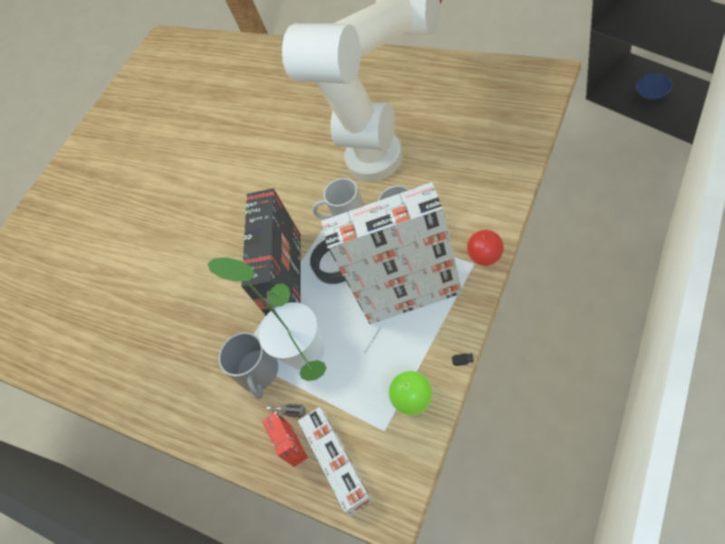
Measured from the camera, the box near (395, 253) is 1.06 meters away.
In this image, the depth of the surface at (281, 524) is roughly 1.79 meters.
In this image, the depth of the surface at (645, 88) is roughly 2.26 meters.
